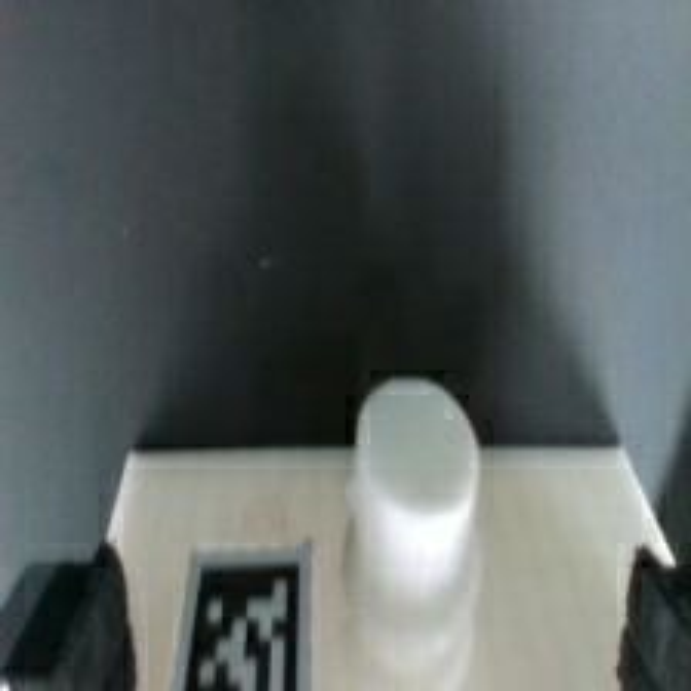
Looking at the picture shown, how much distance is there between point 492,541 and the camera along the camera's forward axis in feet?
0.357

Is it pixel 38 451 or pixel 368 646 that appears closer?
pixel 368 646

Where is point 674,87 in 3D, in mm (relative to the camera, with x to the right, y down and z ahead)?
(64, -28, 96)

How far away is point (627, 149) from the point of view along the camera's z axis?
10.0 cm

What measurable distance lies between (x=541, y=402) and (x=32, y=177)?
113 millimetres

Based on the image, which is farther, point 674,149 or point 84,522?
point 84,522

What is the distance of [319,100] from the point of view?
9.3 centimetres

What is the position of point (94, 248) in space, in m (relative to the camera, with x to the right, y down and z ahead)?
(-0.052, -0.010, 0.099)

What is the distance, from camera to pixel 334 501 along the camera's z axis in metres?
0.111

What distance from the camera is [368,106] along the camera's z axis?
0.094m

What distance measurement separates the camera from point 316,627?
0.095 metres

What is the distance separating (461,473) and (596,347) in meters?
0.053

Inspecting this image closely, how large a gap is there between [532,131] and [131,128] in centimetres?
7.8

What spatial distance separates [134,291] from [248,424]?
1.17 inches

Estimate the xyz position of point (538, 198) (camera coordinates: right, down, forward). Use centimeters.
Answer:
(3.9, -1.7, 10.2)

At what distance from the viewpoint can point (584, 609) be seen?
0.102 m

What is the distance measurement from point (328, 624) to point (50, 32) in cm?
8.0

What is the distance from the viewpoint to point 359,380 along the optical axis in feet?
0.370

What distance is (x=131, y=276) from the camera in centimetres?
10.2

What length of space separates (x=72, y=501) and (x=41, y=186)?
0.150ft

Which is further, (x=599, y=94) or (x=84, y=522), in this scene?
(x=84, y=522)
